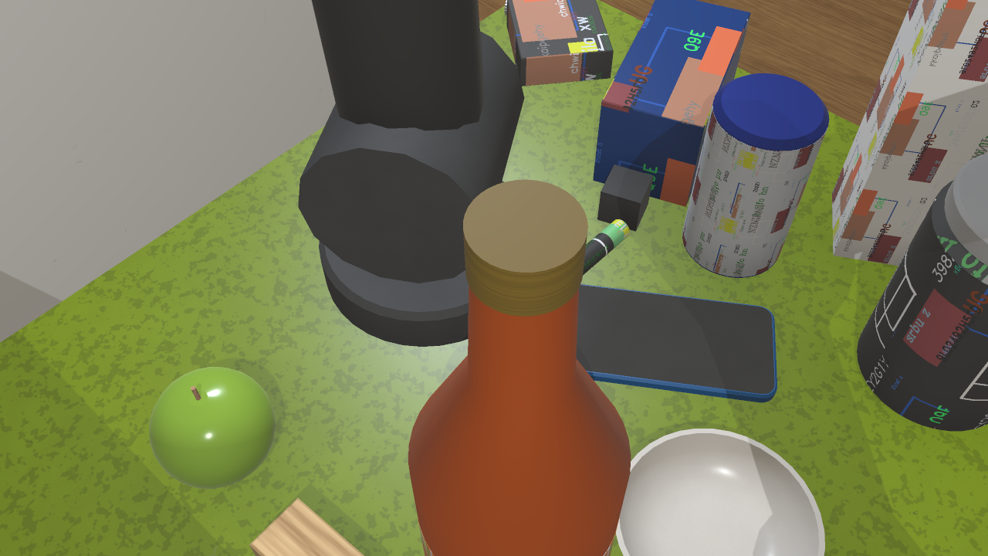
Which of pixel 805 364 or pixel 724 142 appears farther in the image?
pixel 805 364

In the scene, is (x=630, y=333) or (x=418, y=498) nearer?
(x=418, y=498)

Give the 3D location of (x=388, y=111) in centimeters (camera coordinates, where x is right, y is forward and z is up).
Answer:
(-5.2, 43.8, 8.3)

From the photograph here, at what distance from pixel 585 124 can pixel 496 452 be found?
0.459m

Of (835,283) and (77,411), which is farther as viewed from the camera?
(835,283)

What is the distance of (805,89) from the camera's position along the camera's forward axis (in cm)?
51.6

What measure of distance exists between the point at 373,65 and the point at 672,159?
253mm

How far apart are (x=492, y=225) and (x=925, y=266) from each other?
325mm

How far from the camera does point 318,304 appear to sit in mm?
574

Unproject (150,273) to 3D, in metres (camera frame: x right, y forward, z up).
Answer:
(-0.231, 0.592, 0.003)

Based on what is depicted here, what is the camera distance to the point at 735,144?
501 millimetres

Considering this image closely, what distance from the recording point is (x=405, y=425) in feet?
1.699

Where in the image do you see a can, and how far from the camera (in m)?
(752, 172), 0.507 m

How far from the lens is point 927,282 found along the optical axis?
1.478 feet

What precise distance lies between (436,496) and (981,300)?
29.8 cm

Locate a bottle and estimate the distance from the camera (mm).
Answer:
(520,397), 244 mm

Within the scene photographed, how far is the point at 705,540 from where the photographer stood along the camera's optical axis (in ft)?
1.538

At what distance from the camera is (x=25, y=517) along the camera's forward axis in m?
0.485

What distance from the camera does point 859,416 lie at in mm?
519
